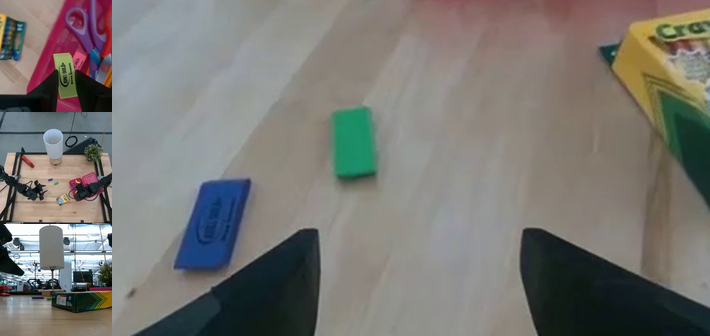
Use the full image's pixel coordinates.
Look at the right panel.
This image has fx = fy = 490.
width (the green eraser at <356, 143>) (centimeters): 2.0
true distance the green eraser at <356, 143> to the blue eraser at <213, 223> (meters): 0.074
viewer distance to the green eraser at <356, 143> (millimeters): 232
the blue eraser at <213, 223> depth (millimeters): 209
